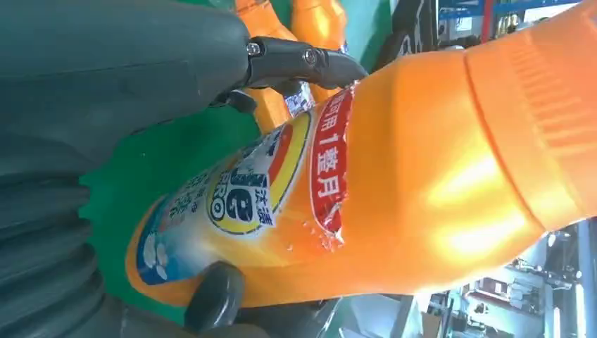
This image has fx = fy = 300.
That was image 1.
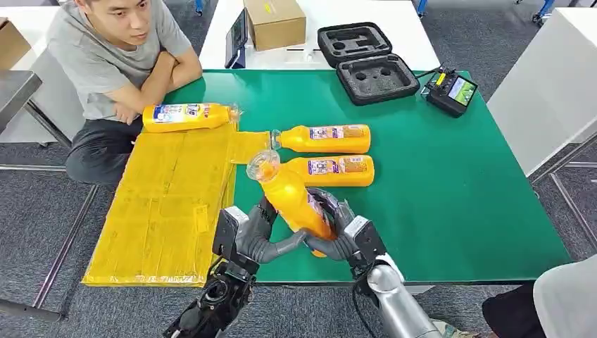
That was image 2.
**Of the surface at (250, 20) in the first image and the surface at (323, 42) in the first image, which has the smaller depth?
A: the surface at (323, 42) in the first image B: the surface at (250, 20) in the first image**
B: the surface at (250, 20) in the first image

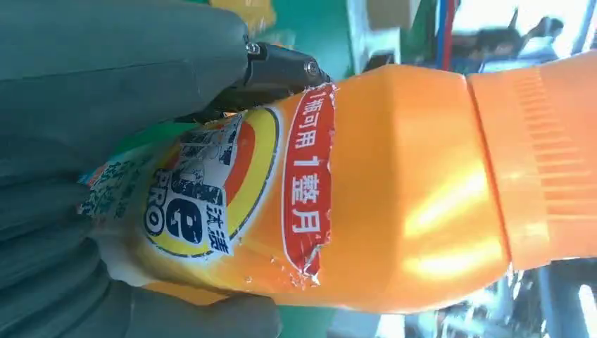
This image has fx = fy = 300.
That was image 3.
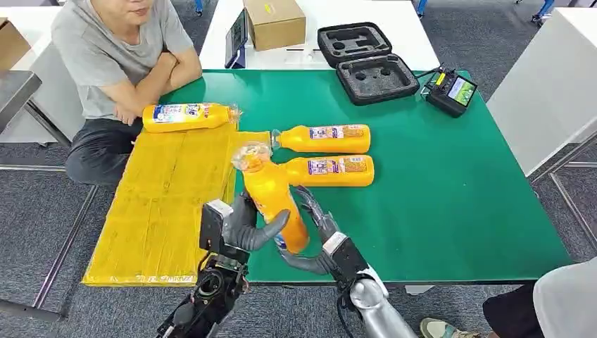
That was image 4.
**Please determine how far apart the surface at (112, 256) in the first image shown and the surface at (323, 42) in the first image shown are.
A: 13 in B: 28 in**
A: 13 in

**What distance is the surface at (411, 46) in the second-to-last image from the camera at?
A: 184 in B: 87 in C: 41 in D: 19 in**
B: 87 in

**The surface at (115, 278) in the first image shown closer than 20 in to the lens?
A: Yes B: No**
A: Yes

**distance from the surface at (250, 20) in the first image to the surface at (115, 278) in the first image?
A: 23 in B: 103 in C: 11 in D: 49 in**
C: 11 in

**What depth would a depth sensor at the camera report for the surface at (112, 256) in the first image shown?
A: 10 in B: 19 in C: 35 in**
A: 10 in

